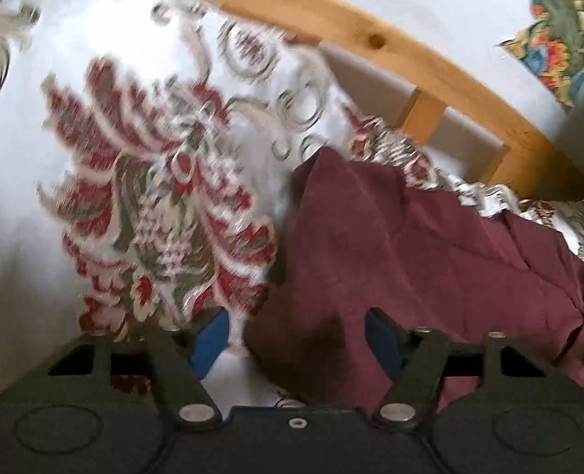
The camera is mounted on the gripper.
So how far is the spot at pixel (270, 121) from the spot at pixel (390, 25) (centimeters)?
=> 21.0 cm
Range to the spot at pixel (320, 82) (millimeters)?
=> 325 mm
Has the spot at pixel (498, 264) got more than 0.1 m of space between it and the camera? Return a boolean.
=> true
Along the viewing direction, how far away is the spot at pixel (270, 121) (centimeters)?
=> 27.4 cm
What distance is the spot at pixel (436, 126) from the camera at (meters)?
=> 0.427 m
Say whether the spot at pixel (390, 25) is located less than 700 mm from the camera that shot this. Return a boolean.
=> true
